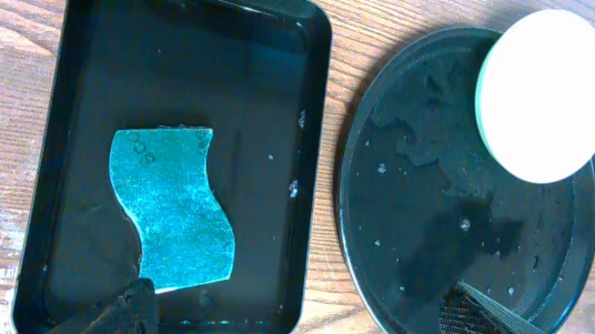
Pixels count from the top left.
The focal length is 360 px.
Would you say the spot at (261, 92) is behind the spot at (583, 294), depth-wise, from the camera's view? Write 1 for yes and 0 for no. 0
Would you say the spot at (78, 162) is behind the spot at (373, 154), depth-wise, from the camera's view? Write 1 for yes and 0 for no. 0
For this image, determine the depth of the spot at (241, 132). (Unit: centimeters) Digits only. 30.3
I'd like the distance from the camera to the spot at (160, 58). (Unit: centimeters) Digits only. 28.4
Depth reading at the spot at (210, 184), in centimeters? Digits only. 29.1
